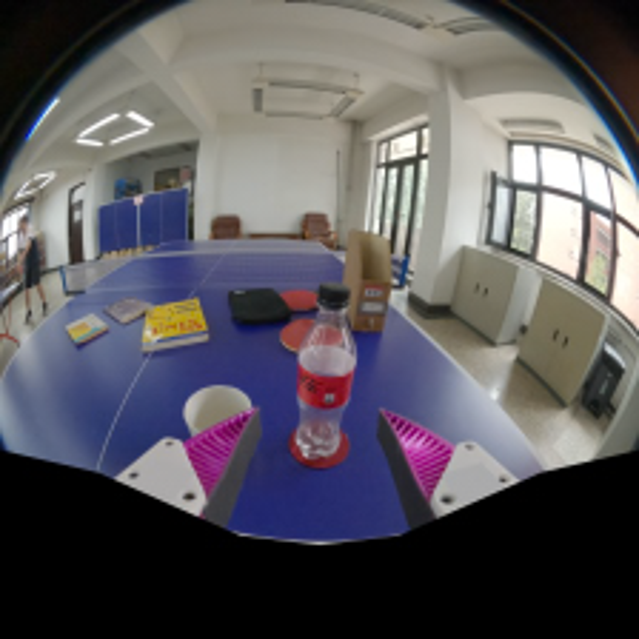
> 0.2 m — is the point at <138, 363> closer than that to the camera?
nope
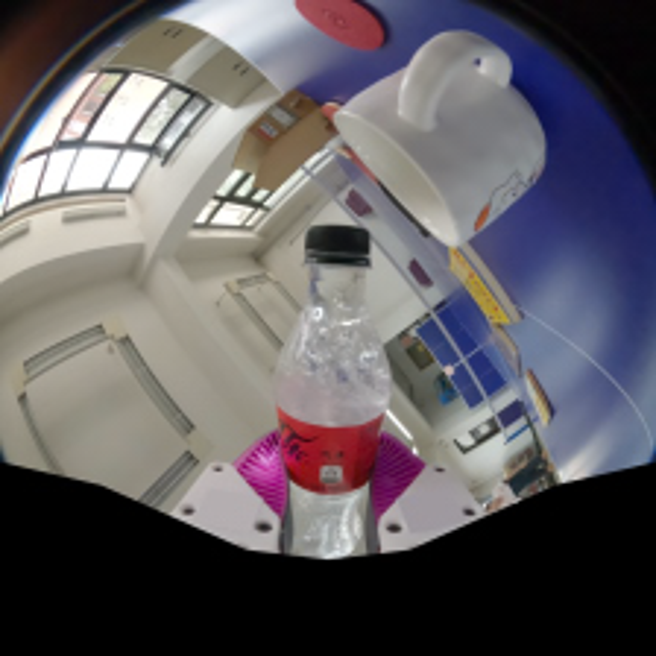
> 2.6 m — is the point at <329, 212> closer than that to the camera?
nope
